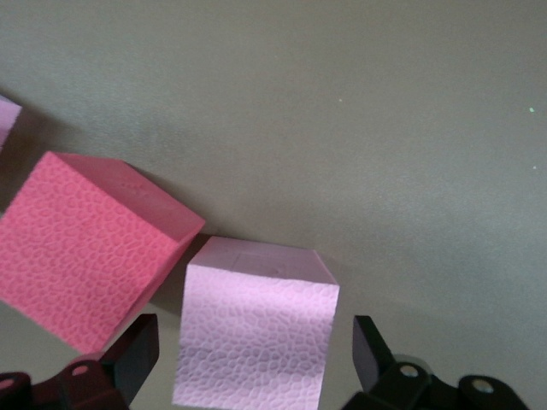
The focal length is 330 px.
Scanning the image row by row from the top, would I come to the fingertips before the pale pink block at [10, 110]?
no
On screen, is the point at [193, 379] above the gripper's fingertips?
no
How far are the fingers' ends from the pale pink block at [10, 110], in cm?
18 cm
